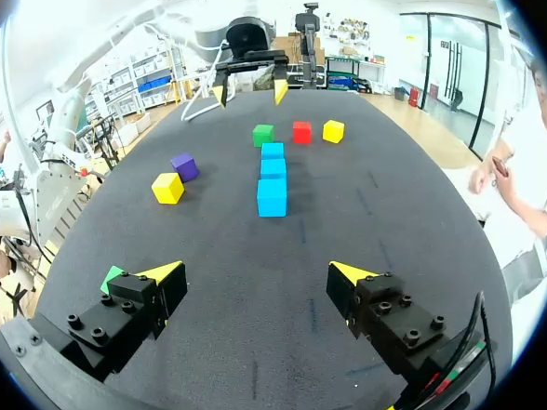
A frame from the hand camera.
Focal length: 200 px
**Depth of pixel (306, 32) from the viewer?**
65.8 in

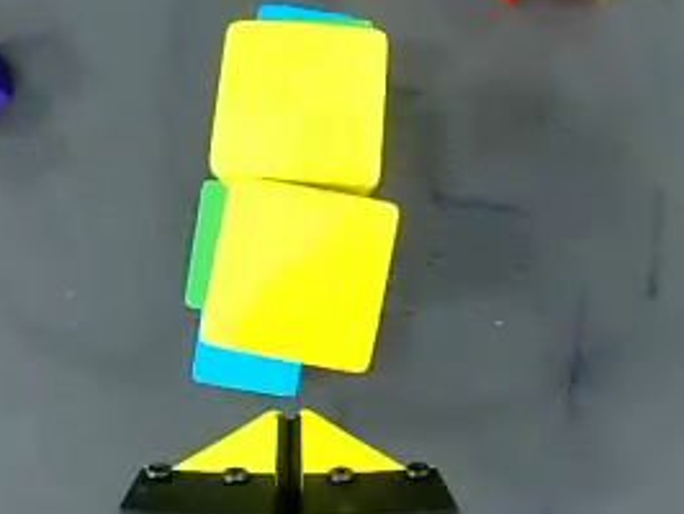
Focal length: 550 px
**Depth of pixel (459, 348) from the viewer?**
7.1 in

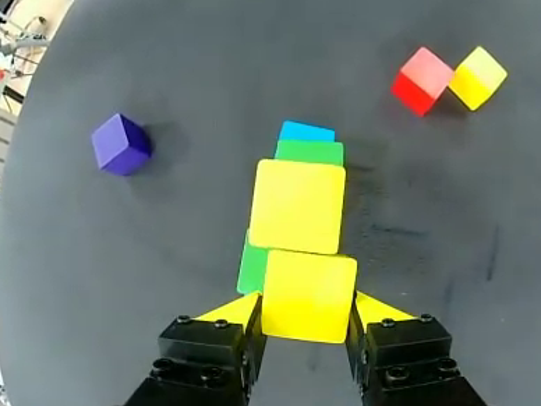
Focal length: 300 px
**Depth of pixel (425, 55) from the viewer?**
6.1 in

